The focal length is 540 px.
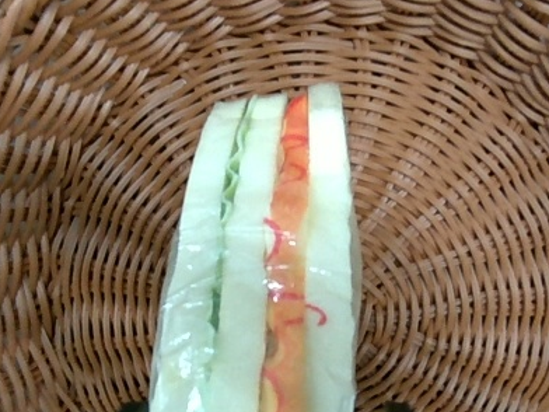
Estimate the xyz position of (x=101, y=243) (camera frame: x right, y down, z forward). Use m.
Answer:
(-0.070, 0.015, 0.224)

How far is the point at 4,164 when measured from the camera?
200 millimetres

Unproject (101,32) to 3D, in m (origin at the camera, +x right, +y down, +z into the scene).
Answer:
(-0.058, -0.058, 0.191)

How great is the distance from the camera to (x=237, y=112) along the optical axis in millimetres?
184

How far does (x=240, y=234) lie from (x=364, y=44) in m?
0.101

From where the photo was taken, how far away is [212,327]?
0.434 feet

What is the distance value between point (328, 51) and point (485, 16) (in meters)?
0.057

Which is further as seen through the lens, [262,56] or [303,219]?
[262,56]

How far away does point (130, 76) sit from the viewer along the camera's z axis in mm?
209

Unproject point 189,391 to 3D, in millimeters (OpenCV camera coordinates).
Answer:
(-20, 43, 124)

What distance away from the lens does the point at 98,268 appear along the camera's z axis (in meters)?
0.223

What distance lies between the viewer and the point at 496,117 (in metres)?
0.207

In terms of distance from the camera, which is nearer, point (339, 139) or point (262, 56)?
point (339, 139)

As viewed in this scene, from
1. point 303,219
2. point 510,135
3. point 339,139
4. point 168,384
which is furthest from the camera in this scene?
point 510,135

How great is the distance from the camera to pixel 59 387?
22.7 cm

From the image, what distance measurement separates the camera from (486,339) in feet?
0.696

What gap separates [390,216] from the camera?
214 mm

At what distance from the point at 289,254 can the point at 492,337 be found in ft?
0.382

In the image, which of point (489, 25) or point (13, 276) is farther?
point (13, 276)

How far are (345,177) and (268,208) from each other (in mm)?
26

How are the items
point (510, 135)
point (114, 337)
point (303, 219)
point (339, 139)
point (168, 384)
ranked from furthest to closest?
point (114, 337) > point (510, 135) > point (339, 139) > point (303, 219) > point (168, 384)

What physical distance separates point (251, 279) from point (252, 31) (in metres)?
0.109
